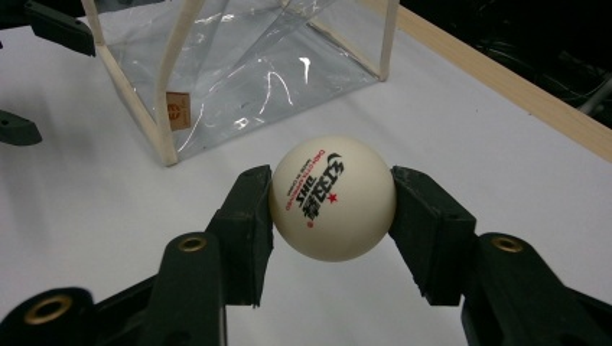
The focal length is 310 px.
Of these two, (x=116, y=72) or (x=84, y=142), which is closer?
(x=84, y=142)

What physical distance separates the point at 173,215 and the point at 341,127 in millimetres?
166

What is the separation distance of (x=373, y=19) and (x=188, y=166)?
0.337 m

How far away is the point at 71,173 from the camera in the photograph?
245 mm

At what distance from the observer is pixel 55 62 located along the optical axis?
32.8 cm

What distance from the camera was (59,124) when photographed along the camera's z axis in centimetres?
27.6

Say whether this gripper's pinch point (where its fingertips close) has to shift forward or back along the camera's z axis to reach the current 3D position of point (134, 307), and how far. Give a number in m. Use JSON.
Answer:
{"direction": "back", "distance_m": 0.049}

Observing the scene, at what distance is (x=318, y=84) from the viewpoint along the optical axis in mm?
339

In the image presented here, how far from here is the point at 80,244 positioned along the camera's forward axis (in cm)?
21.0

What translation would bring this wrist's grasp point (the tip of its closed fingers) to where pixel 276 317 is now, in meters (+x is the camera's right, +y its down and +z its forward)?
(-0.027, 0.083, 0.080)

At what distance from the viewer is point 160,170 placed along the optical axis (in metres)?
0.253

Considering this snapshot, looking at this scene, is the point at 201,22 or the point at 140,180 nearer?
the point at 140,180

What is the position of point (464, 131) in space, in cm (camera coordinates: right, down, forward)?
(15.7, -4.0, 30.9)

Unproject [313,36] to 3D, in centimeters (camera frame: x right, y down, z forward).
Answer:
(1.1, -17.5, 40.2)

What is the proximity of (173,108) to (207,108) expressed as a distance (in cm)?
6.1

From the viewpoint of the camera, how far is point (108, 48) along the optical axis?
34.7 cm

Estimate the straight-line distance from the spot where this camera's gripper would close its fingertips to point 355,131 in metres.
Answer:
0.195

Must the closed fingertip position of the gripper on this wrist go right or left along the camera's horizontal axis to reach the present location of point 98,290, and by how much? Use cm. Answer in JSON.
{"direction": "left", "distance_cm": 13.7}

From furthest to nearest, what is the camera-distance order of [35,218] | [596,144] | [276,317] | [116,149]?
[596,144]
[116,149]
[35,218]
[276,317]

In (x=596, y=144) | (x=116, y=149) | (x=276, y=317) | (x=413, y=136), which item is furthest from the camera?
(x=596, y=144)

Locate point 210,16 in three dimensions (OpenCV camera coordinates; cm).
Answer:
(-12.4, -20.3, 40.6)

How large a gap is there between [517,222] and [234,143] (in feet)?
0.793

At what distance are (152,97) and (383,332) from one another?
0.285m

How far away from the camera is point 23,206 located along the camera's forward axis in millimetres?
224

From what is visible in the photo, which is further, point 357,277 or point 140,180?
point 140,180

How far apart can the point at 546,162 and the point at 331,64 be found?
0.239 metres

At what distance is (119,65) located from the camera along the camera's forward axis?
329mm
